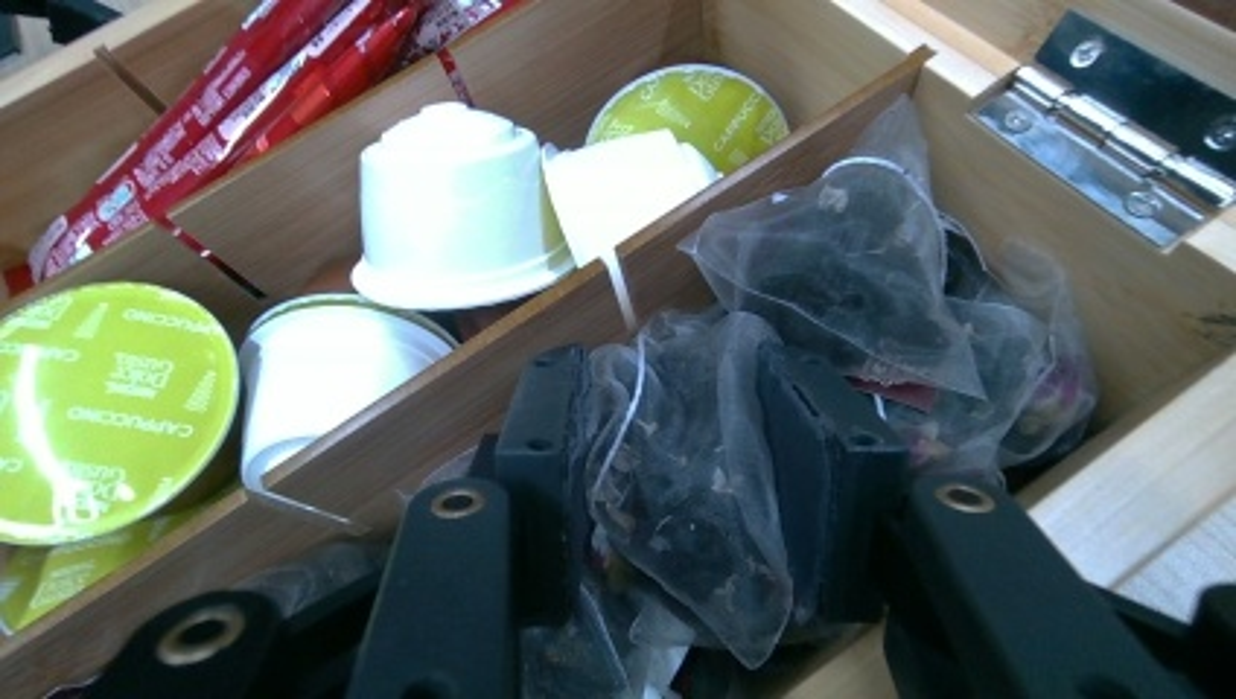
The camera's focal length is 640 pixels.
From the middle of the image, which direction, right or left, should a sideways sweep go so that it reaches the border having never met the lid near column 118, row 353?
right
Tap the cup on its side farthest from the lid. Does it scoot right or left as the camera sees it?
left
